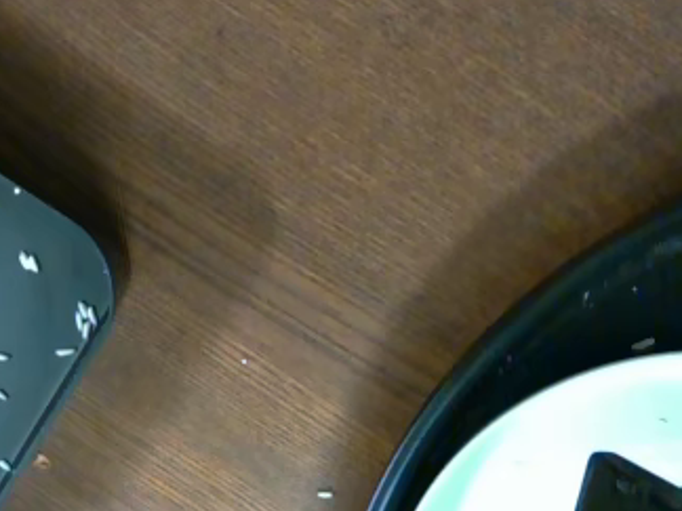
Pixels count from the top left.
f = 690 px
the tray at (632, 295) distance (gripper tips): 17.3 centimeters
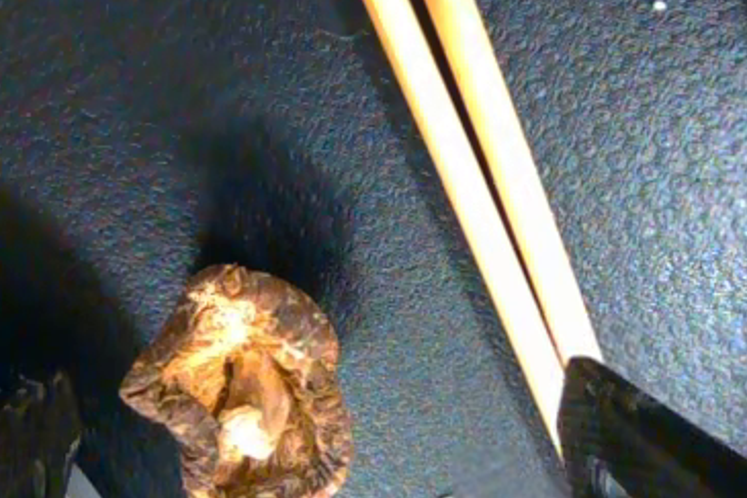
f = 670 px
the round black tray at (31, 99) distance (gripper tips): 7.4 centimeters
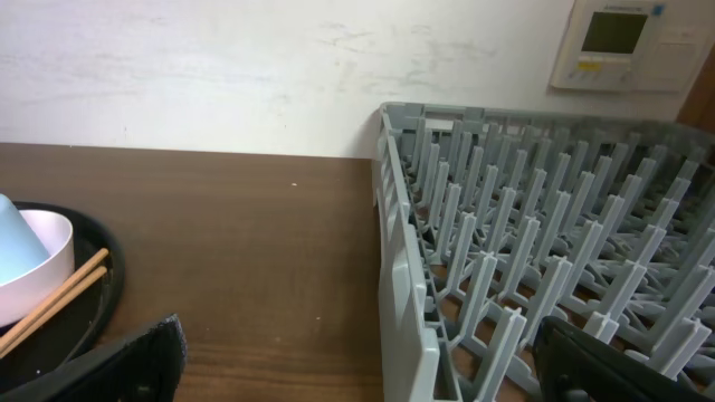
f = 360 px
the light-blue cup distance (gripper tips): 33.3 centimeters
